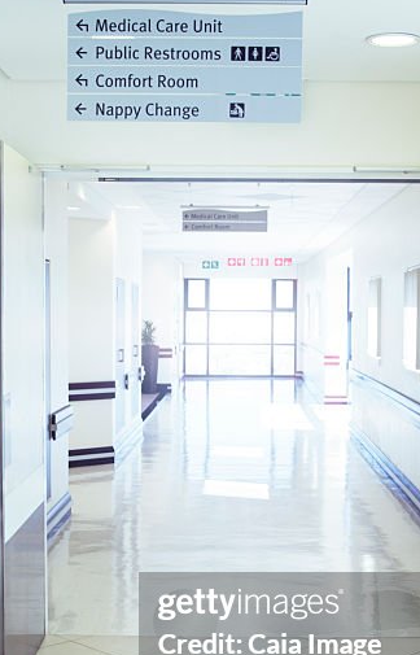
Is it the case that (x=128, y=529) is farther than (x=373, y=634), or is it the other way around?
(x=128, y=529)

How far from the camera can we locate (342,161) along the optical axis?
5.41 metres

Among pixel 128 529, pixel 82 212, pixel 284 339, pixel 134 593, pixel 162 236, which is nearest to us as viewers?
pixel 134 593

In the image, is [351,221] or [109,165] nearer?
[109,165]

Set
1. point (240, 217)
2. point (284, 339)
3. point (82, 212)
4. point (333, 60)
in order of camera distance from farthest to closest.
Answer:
point (284, 339) → point (240, 217) → point (82, 212) → point (333, 60)

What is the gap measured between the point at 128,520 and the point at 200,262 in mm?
15061

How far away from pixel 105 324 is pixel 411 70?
6922mm

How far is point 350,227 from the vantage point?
592 inches

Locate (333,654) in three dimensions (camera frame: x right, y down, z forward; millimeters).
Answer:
(636, 1680, 5346)

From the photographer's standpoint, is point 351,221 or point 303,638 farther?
point 351,221

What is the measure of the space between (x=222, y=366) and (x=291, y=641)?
24275mm

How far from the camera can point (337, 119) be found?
5.43 metres

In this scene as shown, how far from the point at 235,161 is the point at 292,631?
254 centimetres

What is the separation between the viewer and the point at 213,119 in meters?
4.05

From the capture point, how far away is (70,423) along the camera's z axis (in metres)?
9.54

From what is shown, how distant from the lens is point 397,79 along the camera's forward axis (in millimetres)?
5405

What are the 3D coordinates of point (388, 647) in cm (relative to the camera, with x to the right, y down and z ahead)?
(93, 167, 542)

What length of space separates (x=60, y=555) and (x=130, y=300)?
6.81m

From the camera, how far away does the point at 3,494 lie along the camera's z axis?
457 cm

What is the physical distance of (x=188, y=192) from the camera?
37.3 feet

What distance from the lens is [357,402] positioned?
49.5 ft

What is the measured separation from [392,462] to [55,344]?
13.0 ft

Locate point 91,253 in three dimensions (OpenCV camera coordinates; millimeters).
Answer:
(-1278, -790, 11611)
